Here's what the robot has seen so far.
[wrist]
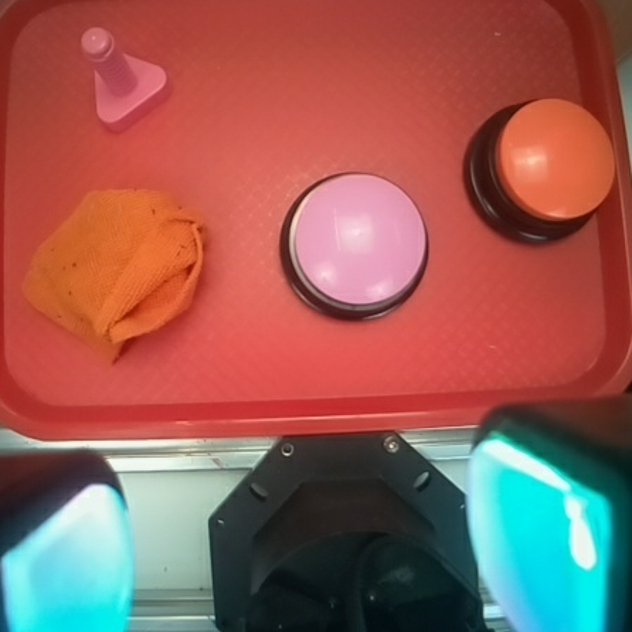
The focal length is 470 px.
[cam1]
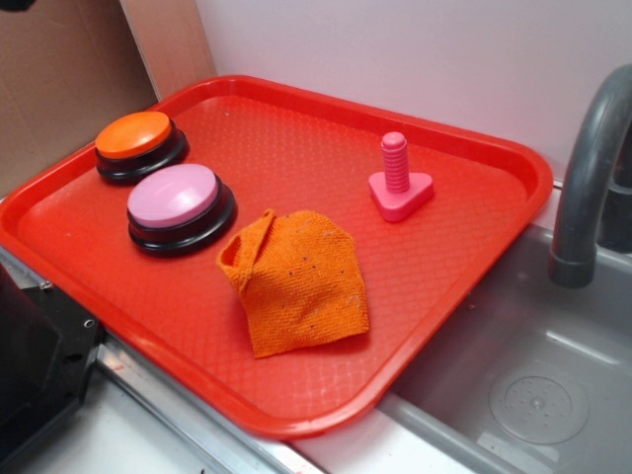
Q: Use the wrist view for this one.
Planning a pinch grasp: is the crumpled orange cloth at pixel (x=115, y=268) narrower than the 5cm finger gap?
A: No.
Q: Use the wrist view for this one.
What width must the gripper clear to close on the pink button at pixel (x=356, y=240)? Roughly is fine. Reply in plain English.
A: Close to 8cm.
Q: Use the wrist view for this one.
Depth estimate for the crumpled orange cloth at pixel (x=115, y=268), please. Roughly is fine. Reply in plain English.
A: The camera is 25cm from the crumpled orange cloth at pixel (x=115, y=268).
